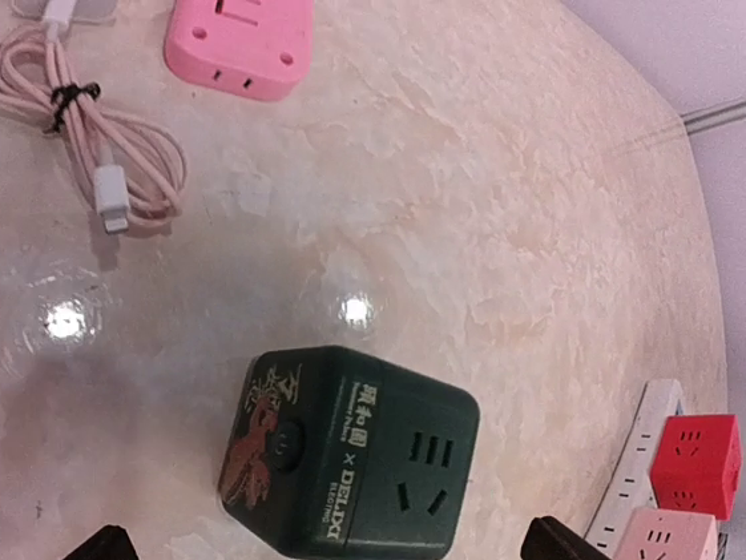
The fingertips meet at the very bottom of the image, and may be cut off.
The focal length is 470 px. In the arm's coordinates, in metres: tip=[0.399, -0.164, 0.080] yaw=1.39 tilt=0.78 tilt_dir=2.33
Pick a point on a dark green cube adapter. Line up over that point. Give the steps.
Dark green cube adapter: at (354, 459)
Going straight down, the gripper lands at: (303, 539)
Offset right in the image ≈ 0.014 m
Offset up in the image ≈ 0.019 m
Image right, in the arm's axes = (cos(yaw), sin(yaw)) = (cos(1.39), sin(1.39)) = (0.180, 0.984)
Image up, in the arm's axes = (-sin(yaw), cos(yaw)) = (-0.984, 0.180)
Move = offset right × image right + offset up × image up = 0.014 × (0.180, 0.984) + 0.019 × (-0.984, 0.180) = (-0.016, 0.017) m
New position = tip + move = (0.399, -0.164) + (-0.016, 0.017) = (0.383, -0.147) m
Length of the move = √((-0.016)² + 0.017²) = 0.023 m
Lined up before moving (within 0.02 m)? 0.023 ≥ 0.02, so no
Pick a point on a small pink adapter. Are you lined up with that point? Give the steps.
Small pink adapter: at (238, 45)
Going straight down, the gripper lands at: (303, 539)
Offset right in the image ≈ -0.006 m
Offset up in the image ≈ 0.162 m
Image right, in the arm's axes = (cos(yaw), sin(yaw)) = (cos(1.39), sin(1.39)) = (0.180, 0.984)
Image up, in the arm's axes = (-sin(yaw), cos(yaw)) = (-0.984, 0.180)
Move = offset right × image right + offset up × image up = -0.006 × (0.180, 0.984) + 0.162 × (-0.984, 0.180) = (-0.160, 0.023) m
New position = tip + move = (0.399, -0.164) + (-0.160, 0.023) = (0.239, -0.141) m
Length of the move = √((-0.160)² + 0.023²) = 0.162 m
Lined up (within 0.02 m)? 0.162 ≥ 0.02, so no
